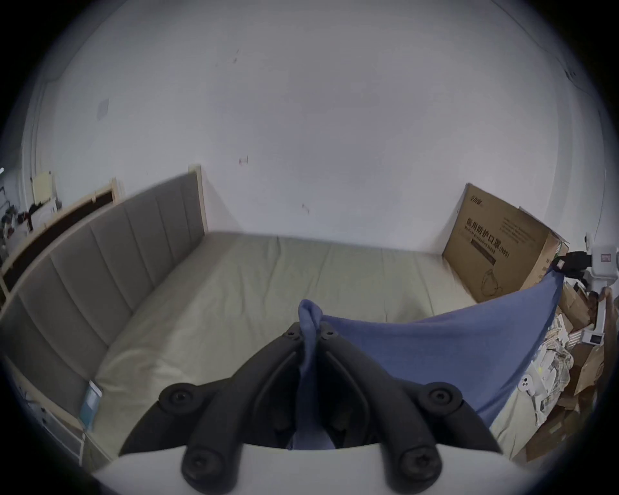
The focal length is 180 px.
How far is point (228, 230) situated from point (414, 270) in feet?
3.395

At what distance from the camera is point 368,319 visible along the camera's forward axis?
55.9cm

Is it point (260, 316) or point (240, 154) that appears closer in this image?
point (260, 316)

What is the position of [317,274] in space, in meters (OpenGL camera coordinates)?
(0.031, -0.106, -0.739)

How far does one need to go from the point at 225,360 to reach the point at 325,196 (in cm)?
79.4

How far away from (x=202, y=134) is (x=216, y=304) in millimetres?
827

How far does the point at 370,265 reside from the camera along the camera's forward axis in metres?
0.830

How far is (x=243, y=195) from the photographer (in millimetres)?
891

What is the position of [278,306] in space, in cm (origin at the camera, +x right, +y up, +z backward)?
(-10.3, -19.1, -57.7)

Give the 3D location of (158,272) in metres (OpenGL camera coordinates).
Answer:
(-0.615, -0.097, -0.574)

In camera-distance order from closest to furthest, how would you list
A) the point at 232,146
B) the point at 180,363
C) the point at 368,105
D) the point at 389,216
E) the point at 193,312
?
1. the point at 180,363
2. the point at 193,312
3. the point at 368,105
4. the point at 232,146
5. the point at 389,216

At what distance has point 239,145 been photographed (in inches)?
29.89

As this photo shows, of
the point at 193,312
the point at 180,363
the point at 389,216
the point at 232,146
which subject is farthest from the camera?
the point at 389,216

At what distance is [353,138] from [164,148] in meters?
1.043

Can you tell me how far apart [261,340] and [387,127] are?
981mm

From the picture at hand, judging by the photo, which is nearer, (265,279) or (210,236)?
(265,279)

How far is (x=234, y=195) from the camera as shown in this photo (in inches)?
35.09

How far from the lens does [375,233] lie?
966mm

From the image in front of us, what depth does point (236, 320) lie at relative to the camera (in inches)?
19.94

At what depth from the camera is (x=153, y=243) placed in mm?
540

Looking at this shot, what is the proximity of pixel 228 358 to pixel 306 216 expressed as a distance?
737mm

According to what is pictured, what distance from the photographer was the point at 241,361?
1.303 feet

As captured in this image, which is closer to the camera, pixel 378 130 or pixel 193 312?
pixel 193 312
